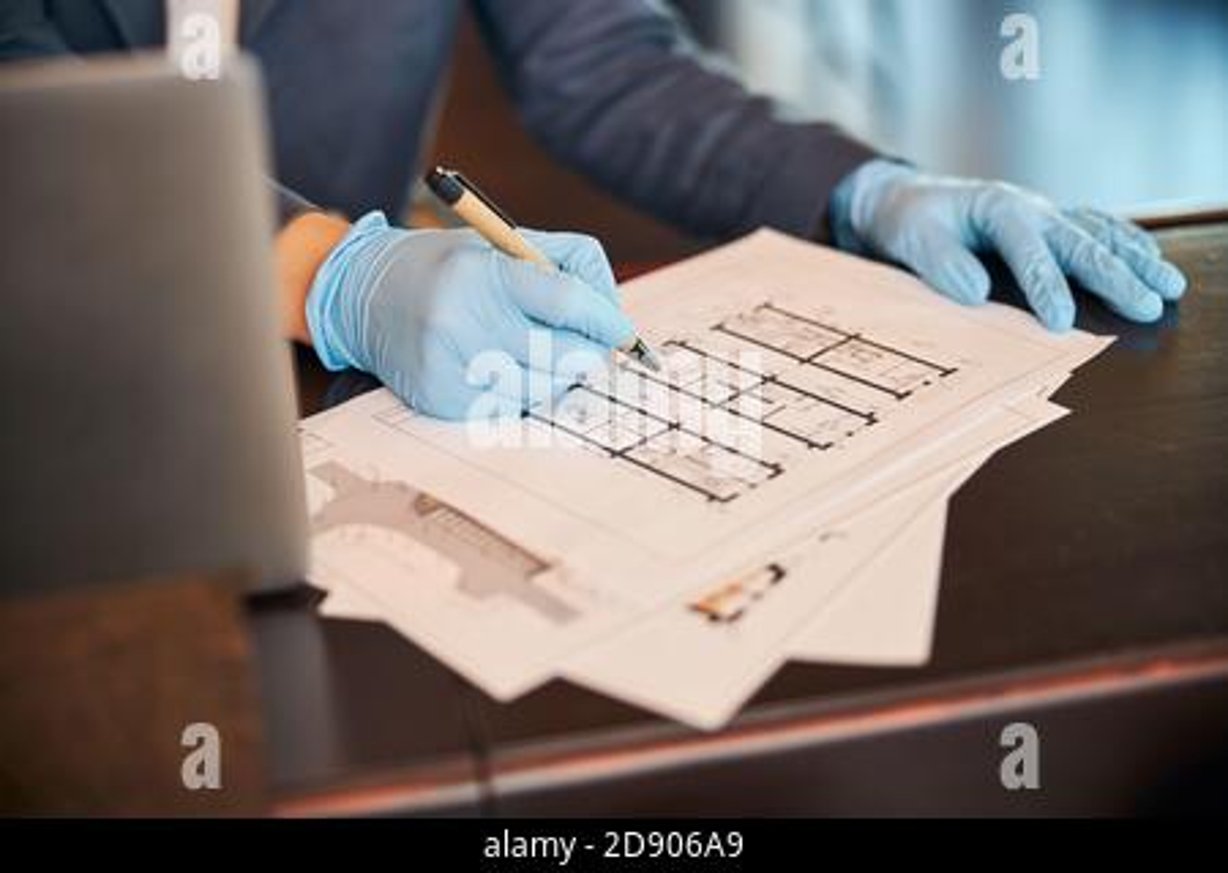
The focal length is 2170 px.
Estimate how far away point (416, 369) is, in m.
1.070
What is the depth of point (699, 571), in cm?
93.8
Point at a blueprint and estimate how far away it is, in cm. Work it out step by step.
Position in the image: (675, 478)
Endpoints: (326, 587), (1106, 342)
Size in pixels = sqrt((1106 - 326)^2 + (587 - 342)^2) = 818 px
True size ≈ 38.4 cm
Depth = focal length * true size / size in pixels = 2170 * 38.4 / 818 = 101.9 cm
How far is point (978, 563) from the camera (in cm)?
94.2
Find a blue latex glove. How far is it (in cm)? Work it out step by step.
Position in the image: (1005, 230)
Endpoints: (833, 200), (1182, 287)
Size in pixels = sqrt((1182 - 833)^2 + (287 - 200)^2) = 360 px
True size ≈ 20.2 cm
Depth = focal length * true size / size in pixels = 2170 * 20.2 / 360 = 121.8 cm
